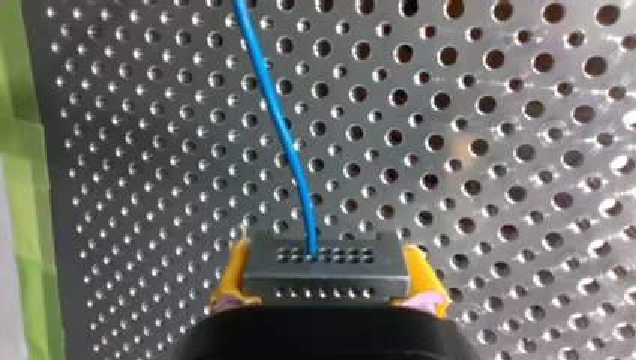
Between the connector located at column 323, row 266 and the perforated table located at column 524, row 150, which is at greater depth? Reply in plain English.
the perforated table
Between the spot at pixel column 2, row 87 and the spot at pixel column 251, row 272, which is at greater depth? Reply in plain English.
the spot at pixel column 2, row 87
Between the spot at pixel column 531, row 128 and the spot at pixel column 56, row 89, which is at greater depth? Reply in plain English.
the spot at pixel column 56, row 89
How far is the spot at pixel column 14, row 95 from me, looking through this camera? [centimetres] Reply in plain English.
Estimated at 30.0 cm.
